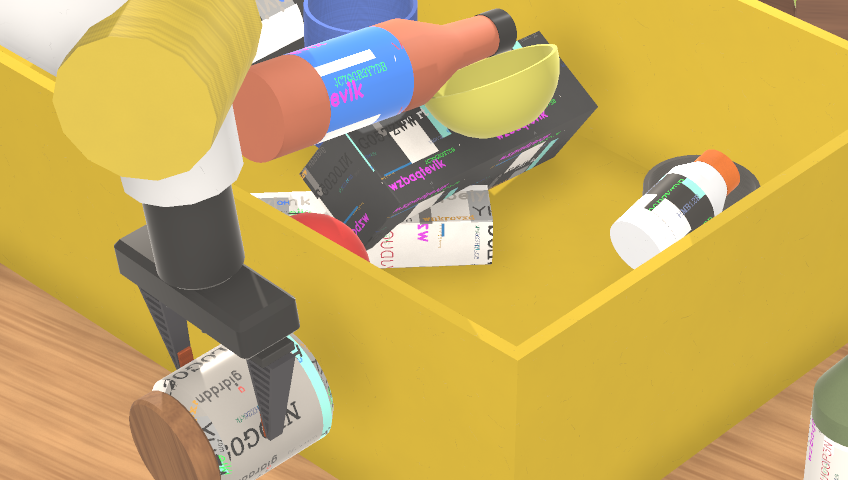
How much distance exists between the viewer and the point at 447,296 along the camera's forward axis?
1.848 meters

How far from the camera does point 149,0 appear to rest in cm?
142.7

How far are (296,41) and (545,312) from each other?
1.114 feet

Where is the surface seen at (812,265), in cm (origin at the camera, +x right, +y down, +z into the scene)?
(24.3, 1.6, 173.2)

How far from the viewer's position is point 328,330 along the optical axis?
5.372 feet

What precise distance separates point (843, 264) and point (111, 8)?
56.3cm

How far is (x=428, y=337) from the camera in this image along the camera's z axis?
5.149 ft

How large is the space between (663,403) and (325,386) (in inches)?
8.42

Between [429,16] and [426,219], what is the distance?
0.265 metres

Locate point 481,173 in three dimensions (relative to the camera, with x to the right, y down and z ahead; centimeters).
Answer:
(3.9, -4.5, 188.2)

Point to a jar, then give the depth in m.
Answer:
(225, 419), 1.556 m

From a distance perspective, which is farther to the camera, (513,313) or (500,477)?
(513,313)

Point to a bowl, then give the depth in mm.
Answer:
[501,97], 1796 mm

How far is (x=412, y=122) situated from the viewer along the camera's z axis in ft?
6.064

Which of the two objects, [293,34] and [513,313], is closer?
[513,313]

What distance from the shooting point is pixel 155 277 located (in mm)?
1543

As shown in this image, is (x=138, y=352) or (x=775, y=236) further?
(x=138, y=352)

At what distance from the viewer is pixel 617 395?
1.618 meters

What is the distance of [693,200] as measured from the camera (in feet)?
5.627
